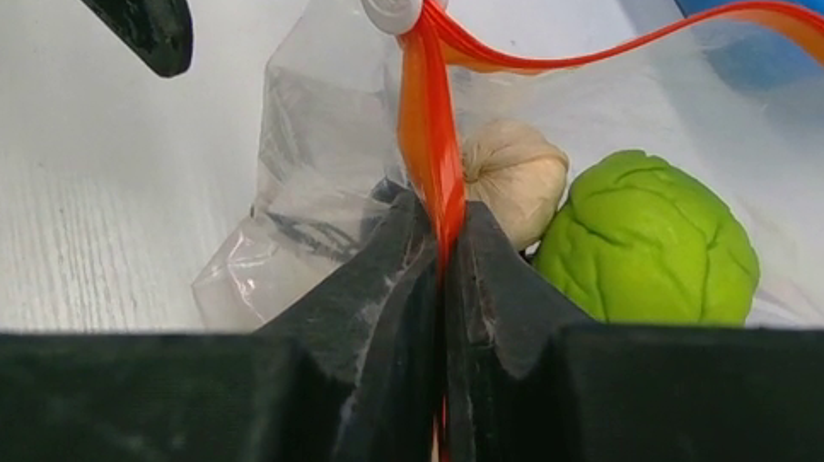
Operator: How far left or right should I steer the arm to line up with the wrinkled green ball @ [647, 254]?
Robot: Right 5.7 cm
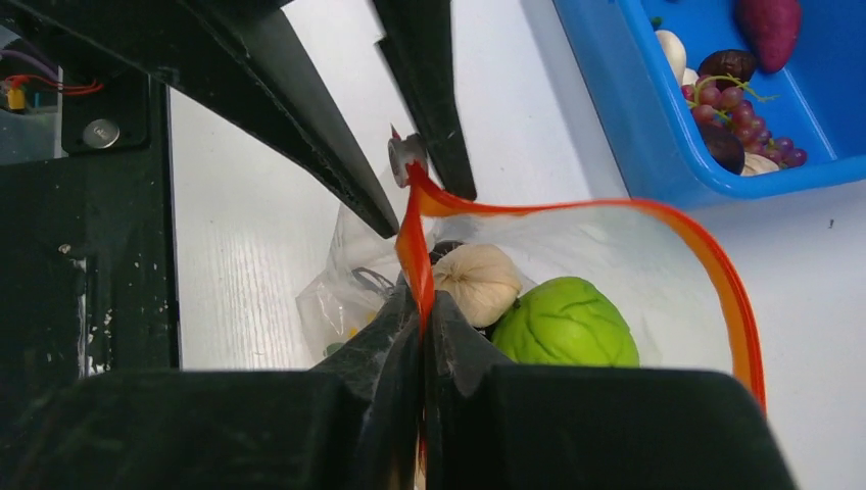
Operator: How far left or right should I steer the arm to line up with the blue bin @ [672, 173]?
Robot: Right 19.8 cm
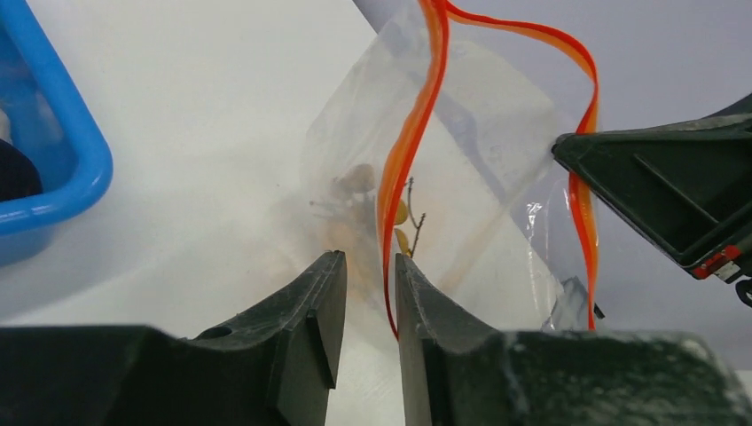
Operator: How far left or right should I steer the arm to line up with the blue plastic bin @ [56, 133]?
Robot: Left 20.8 cm
